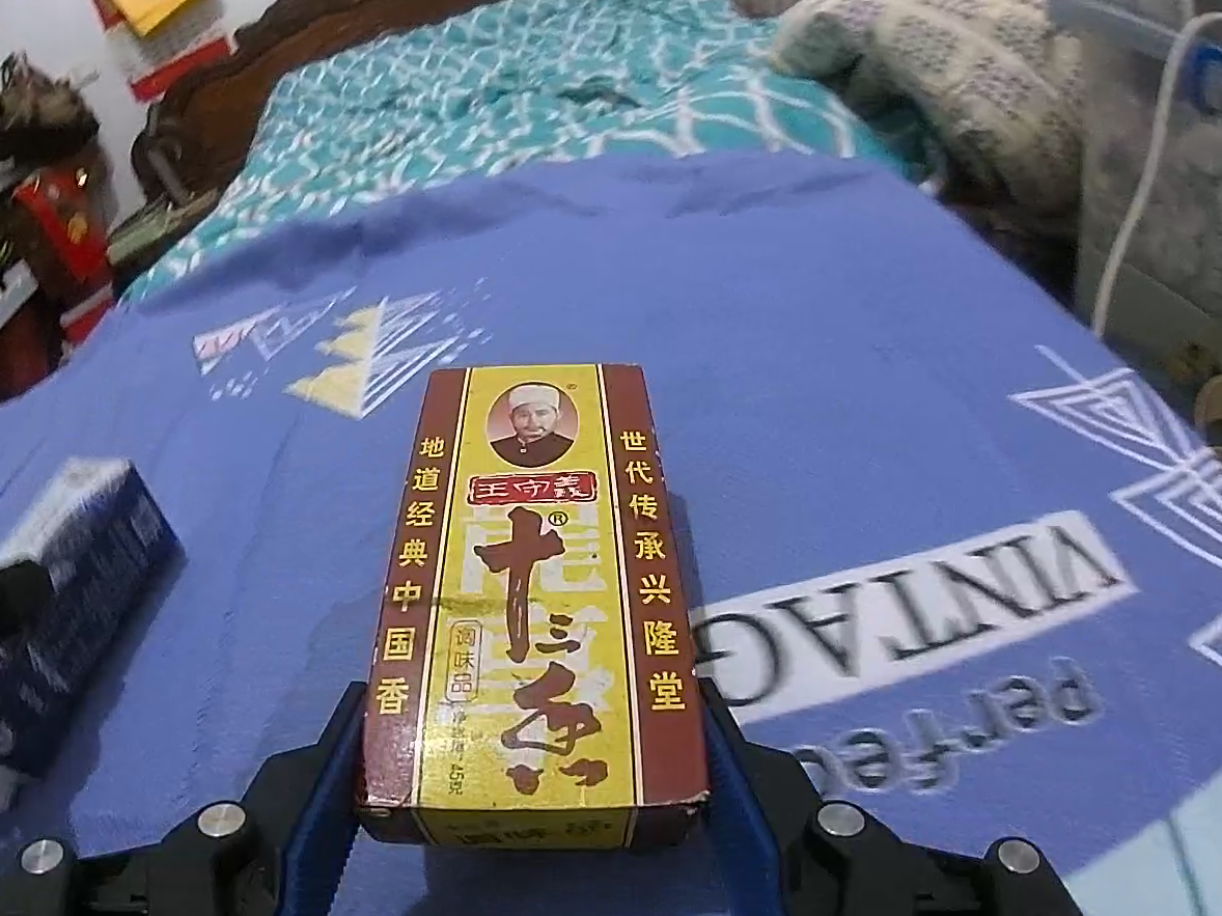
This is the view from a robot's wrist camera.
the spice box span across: 55 mm
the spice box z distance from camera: 116 mm
